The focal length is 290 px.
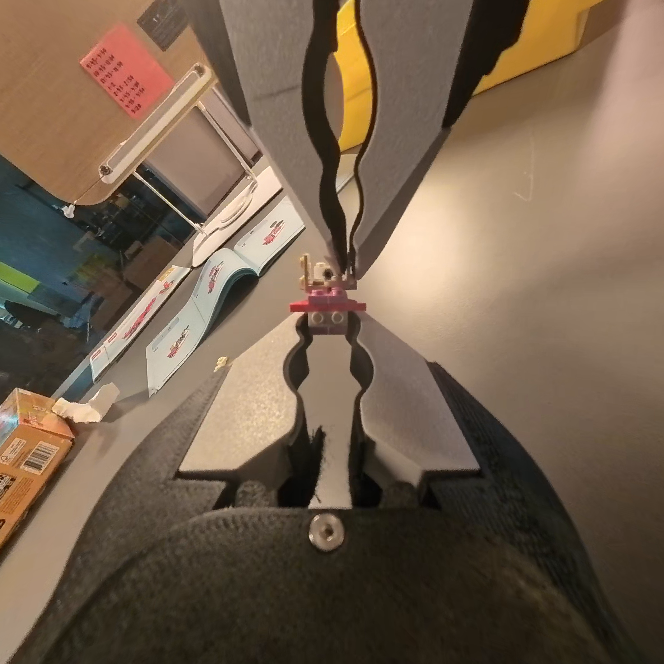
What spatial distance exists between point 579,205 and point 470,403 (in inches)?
6.10

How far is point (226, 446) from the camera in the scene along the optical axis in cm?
6.8

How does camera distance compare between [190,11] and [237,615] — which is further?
[190,11]

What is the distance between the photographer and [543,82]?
0.780 ft

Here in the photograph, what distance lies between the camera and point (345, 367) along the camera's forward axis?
0.630 ft

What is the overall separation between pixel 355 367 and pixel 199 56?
0.538 metres

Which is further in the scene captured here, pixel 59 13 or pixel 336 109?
pixel 59 13

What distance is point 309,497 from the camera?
154mm

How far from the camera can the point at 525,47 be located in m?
0.242

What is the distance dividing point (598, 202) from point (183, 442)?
21.9cm

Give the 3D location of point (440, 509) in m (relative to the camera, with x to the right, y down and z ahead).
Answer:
(0.022, 0.036, 0.057)

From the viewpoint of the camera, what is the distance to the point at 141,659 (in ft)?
0.121

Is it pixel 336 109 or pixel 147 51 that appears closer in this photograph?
pixel 336 109

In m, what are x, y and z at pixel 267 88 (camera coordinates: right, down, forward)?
(-0.019, -0.069, 0.083)

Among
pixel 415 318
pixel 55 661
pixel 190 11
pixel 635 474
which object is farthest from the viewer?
pixel 415 318

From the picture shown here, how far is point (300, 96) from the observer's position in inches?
3.26

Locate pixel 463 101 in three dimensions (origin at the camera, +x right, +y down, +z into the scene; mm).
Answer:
(34, -59, 75)

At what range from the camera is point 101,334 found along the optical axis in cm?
335.7

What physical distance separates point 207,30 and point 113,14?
0.507 m

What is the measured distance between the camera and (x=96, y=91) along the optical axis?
1.280 feet

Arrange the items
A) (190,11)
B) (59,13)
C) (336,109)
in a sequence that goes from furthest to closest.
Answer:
(59,13) → (336,109) → (190,11)

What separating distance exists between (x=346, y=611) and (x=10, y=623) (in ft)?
1.327

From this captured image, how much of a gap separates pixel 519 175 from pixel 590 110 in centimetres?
5.9
